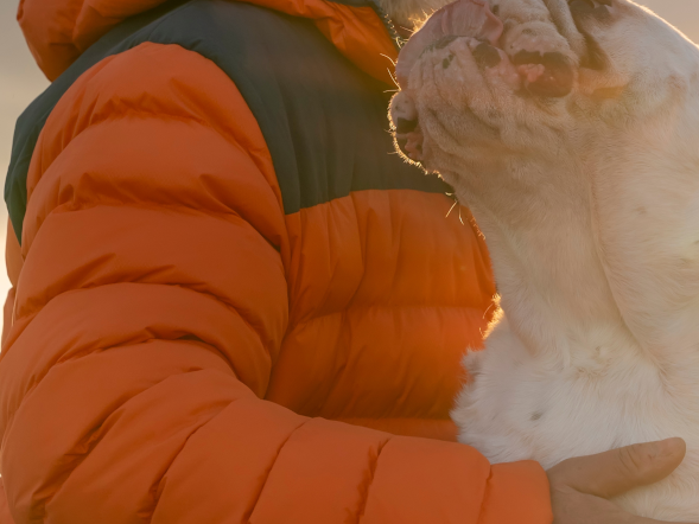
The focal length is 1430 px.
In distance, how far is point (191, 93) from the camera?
3.17 metres

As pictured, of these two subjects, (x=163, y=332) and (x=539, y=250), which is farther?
(x=539, y=250)

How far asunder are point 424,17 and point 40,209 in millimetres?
1443

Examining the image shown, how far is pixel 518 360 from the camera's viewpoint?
3590mm

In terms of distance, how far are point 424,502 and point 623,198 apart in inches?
39.3

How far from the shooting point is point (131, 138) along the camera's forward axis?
312cm

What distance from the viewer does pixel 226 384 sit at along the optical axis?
2890 millimetres

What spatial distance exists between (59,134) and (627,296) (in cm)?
136

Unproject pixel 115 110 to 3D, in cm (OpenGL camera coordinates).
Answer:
(-49, 33, -319)

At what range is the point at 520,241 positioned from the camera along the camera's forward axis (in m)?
3.53

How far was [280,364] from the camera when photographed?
3383 mm

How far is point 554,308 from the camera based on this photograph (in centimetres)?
353

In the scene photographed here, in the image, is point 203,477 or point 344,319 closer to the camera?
point 203,477

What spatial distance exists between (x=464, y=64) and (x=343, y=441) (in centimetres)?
92

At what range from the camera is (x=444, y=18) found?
11.1 feet

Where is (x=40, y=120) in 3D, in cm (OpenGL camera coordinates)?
(-75, 35, -369)

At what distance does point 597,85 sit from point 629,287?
1.61 ft

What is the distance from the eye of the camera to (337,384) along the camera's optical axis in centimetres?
347

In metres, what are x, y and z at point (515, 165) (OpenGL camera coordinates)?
(0.39, 0.23, -3.40)

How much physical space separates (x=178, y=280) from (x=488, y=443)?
2.95 ft
